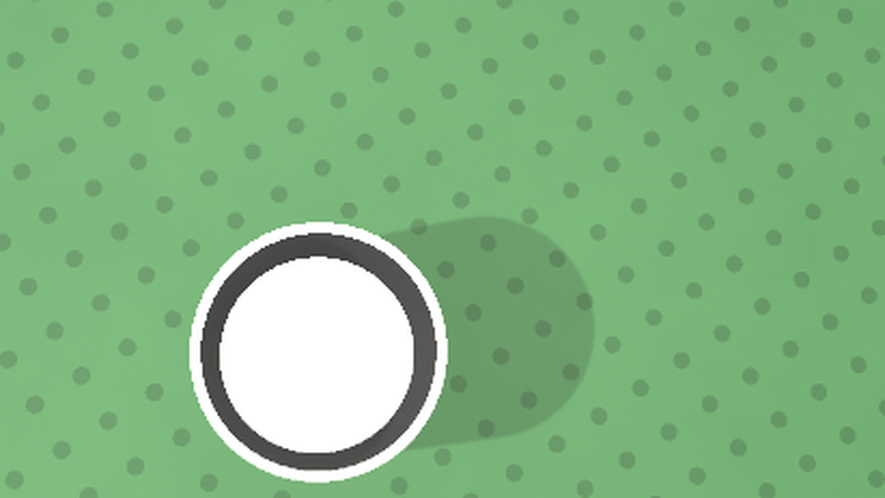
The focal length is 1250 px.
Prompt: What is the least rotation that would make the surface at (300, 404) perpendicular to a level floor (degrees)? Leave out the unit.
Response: 90

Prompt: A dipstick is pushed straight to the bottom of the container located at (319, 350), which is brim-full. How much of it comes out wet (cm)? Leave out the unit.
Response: 3.8

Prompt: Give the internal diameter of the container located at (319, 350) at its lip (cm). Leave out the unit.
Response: 4.6

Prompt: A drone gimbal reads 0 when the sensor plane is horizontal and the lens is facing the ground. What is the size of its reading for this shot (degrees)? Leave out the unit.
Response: 9

